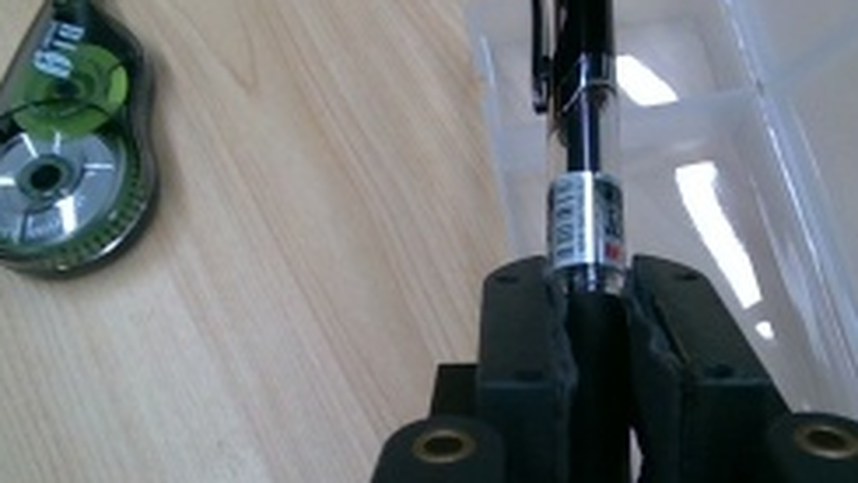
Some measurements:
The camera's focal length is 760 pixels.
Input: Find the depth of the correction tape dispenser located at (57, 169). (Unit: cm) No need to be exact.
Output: ~20 cm.
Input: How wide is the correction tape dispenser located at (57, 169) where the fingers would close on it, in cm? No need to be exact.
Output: ~5 cm.
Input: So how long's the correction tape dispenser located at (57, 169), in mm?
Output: ~72 mm.
